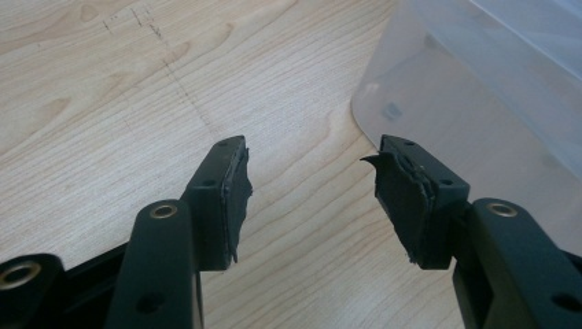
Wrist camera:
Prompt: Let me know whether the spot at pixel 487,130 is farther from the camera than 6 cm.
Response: Yes

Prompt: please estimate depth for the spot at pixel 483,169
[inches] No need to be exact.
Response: Roughly 5 in

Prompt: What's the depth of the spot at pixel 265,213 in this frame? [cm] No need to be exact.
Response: Roughly 17 cm

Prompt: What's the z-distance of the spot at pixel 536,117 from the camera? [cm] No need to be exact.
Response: Roughly 9 cm

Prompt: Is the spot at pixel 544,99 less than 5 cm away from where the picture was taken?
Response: No

